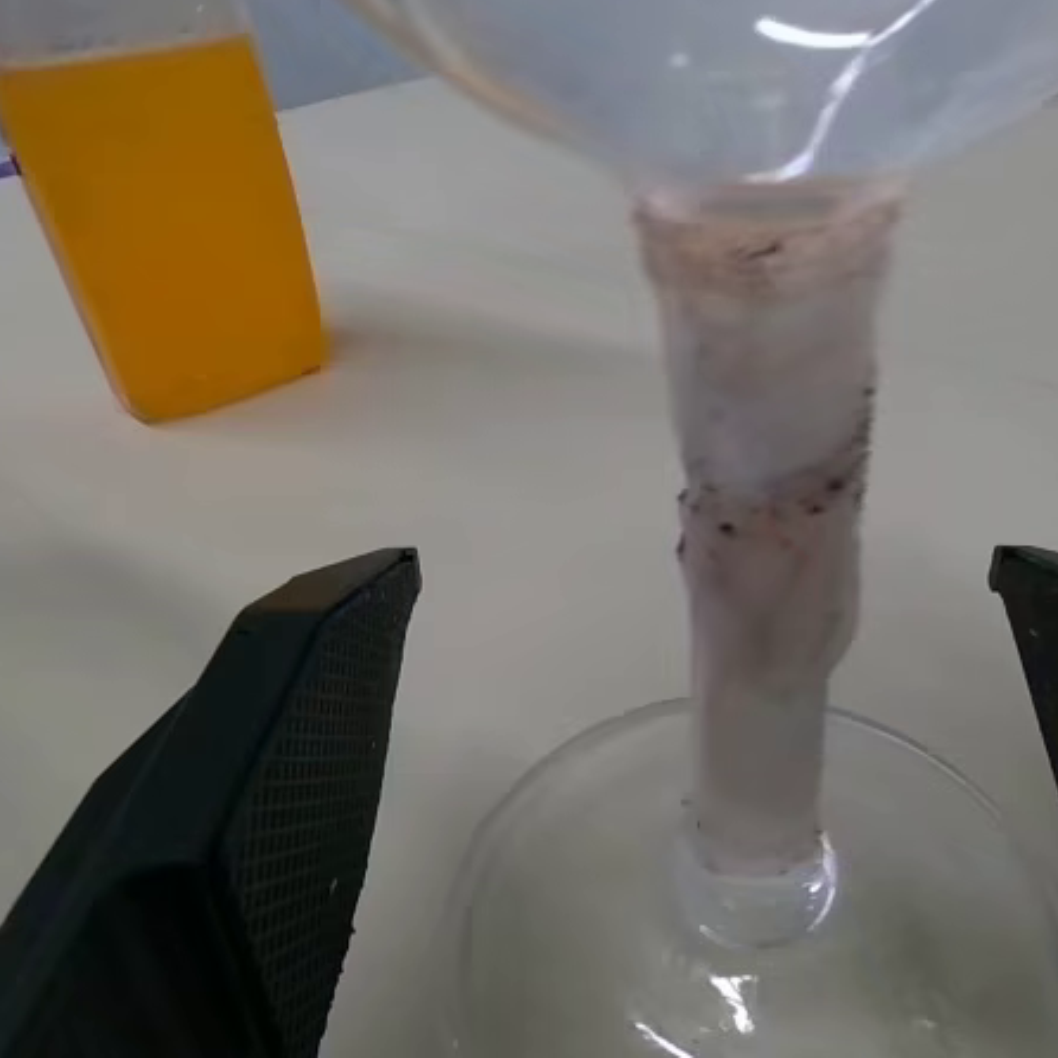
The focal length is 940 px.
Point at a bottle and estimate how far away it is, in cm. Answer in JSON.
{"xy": [105, 27], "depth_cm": 20.1}
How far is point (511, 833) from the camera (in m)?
0.12
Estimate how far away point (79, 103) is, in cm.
20.5
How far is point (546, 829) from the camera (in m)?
0.12
